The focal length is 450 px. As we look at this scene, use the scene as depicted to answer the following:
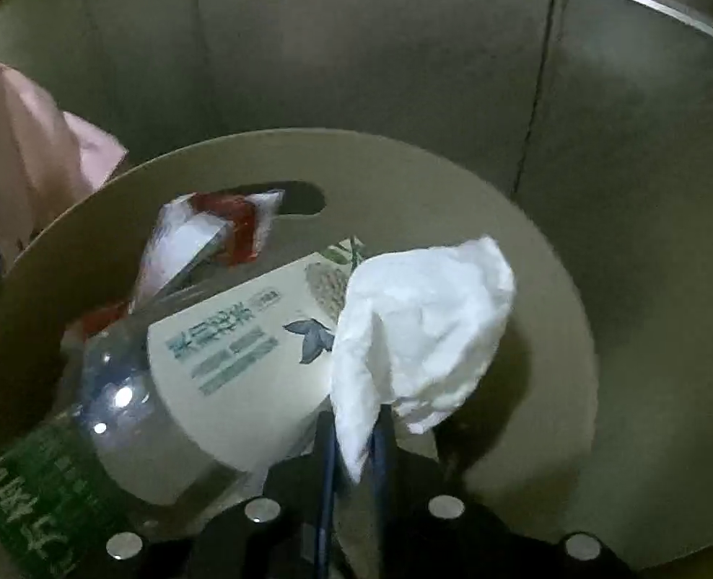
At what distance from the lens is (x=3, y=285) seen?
13.6 cm

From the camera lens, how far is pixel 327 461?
0.093 meters

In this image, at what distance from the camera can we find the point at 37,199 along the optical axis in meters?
0.326

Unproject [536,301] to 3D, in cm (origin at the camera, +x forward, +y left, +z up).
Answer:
(12.5, -5.4, -0.3)

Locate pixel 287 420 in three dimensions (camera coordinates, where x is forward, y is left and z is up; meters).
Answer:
(0.106, 0.017, -0.032)

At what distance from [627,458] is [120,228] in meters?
0.439

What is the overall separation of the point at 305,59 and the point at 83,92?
0.559m

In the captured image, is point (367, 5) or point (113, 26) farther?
point (113, 26)

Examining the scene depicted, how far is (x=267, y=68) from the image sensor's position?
14.70 inches

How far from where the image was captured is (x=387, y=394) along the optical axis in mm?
107

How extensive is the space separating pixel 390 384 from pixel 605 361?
0.269 m

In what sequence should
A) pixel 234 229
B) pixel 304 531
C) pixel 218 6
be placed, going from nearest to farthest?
1. pixel 304 531
2. pixel 234 229
3. pixel 218 6

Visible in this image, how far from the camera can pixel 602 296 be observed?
0.903ft

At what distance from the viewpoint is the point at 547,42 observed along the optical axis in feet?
0.670

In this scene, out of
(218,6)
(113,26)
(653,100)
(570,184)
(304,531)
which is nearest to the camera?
(304,531)

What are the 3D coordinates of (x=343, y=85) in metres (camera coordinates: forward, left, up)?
(0.328, 0.010, 0.163)

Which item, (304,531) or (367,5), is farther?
(367,5)

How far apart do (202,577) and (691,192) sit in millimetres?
269

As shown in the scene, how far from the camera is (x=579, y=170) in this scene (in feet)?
0.782

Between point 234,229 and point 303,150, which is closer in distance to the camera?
point 234,229

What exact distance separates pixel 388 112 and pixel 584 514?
49.6 cm

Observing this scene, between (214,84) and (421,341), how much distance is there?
0.454m

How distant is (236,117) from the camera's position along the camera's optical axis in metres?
0.459
